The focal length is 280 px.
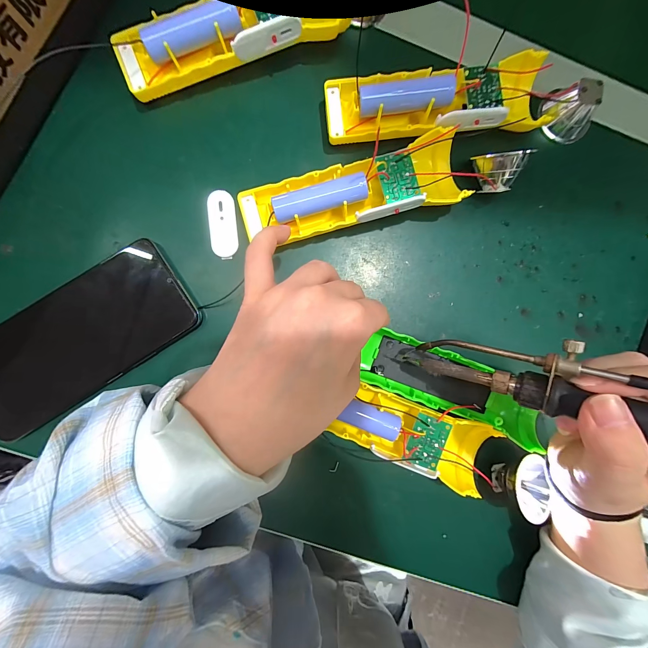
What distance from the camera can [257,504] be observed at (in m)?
0.20

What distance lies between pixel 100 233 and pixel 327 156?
0.596ft

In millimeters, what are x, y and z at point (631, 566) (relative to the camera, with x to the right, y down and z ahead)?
(186, 147, 171)

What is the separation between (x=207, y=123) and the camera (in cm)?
21.5

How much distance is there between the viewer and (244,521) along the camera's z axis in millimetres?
182

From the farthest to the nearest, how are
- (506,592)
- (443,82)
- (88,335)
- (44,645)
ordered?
(88,335), (506,592), (443,82), (44,645)

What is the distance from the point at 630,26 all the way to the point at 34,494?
122.6 cm

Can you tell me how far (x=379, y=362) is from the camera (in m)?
0.22

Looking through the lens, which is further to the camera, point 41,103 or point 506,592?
point 506,592

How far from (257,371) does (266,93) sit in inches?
8.67

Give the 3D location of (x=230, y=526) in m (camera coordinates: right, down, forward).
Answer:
(-0.061, 0.132, 0.184)

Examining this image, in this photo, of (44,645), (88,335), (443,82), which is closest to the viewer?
(44,645)

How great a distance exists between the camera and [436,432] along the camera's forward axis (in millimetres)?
198

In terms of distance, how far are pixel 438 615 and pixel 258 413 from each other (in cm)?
138.3

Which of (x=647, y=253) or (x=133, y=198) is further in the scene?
(x=647, y=253)

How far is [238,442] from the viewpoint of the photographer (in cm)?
11.7

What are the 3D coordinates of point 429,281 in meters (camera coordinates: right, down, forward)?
(0.085, -0.034, 0.227)

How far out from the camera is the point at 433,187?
22.4cm

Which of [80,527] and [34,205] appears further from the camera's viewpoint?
[34,205]

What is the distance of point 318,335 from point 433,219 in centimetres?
16.3

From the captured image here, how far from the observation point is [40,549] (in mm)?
137

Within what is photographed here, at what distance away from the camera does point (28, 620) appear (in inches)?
4.83

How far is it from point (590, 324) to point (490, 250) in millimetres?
105
